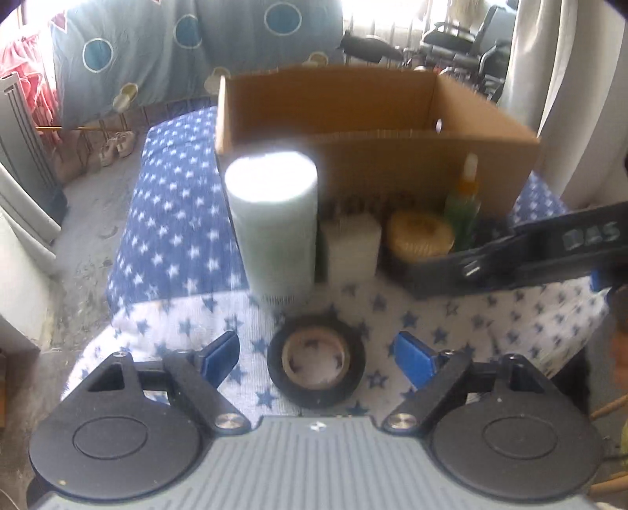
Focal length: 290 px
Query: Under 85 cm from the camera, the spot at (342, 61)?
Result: Nope.
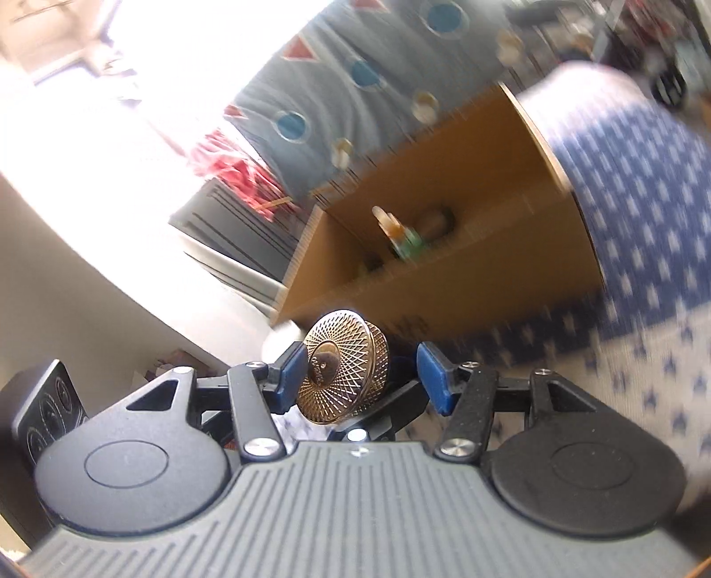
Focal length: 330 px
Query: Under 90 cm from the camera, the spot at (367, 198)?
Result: Yep.
